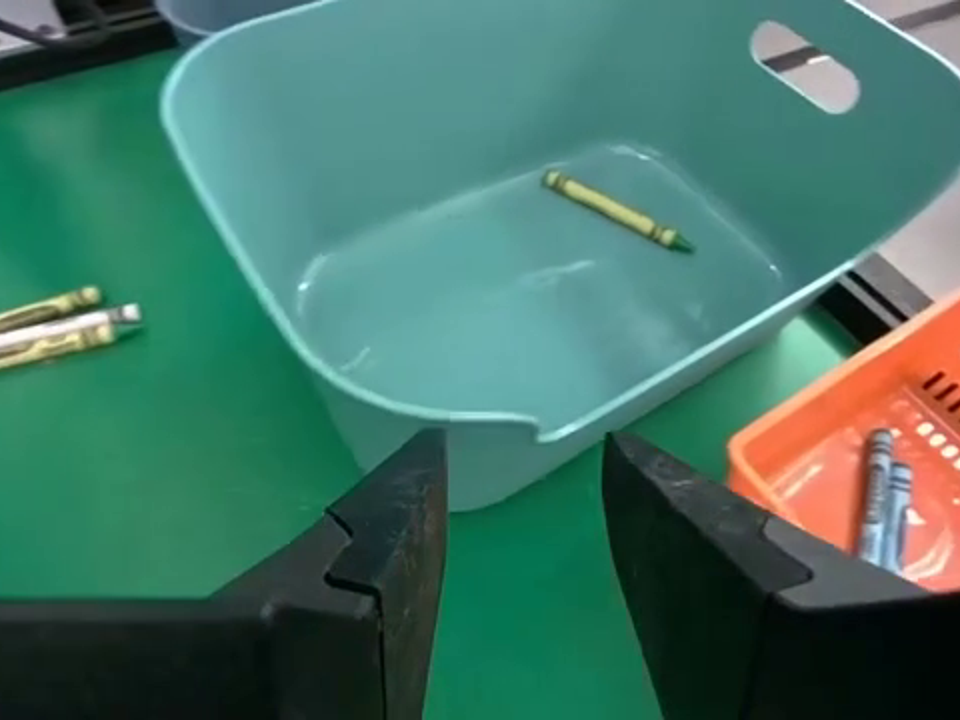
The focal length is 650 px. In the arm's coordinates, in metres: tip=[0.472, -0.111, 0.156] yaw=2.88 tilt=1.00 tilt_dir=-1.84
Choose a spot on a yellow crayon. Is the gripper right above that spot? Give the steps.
Yellow crayon: at (559, 183)
Where the gripper would land: (497, 661)
Error right in the image ≈ 0.036 m
Error up in the image ≈ 0.243 m
Image right, in the arm's axes = (cos(yaw), sin(yaw)) = (cos(2.88), sin(2.88)) = (-0.966, 0.259)
Image up, in the arm's axes = (-sin(yaw), cos(yaw)) = (-0.259, -0.966)
Move = error right × image right + error up × image up = 0.036 × (-0.966, 0.259) + 0.243 × (-0.259, -0.966) = (-0.098, -0.225) m
New position = tip + move = (0.472, -0.111) + (-0.098, -0.225) = (0.374, -0.336) m
Length of the move = √((-0.098)² + (-0.225)²) = 0.245 m
Lined up (within 0.02 m)? 0.245 ≥ 0.02, so no
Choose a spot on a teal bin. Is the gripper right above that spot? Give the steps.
Teal bin: at (485, 317)
Where the gripper would land: (497, 661)
Error right in the image ≈ -0.004 m
Error up in the image ≈ 0.152 m
Image right, in the arm's axes = (cos(yaw), sin(yaw)) = (cos(2.88), sin(2.88)) = (-0.966, 0.259)
Image up, in the arm's axes = (-sin(yaw), cos(yaw)) = (-0.259, -0.966)
Move = error right × image right + error up × image up = -0.004 × (-0.966, 0.259) + 0.152 × (-0.259, -0.966) = (-0.036, -0.148) m
New position = tip + move = (0.472, -0.111) + (-0.036, -0.148) = (0.436, -0.259) m
Length of the move = √((-0.036)² + (-0.148)²) = 0.152 m
Lined up (within 0.02 m)? 0.152 ≥ 0.02, so no
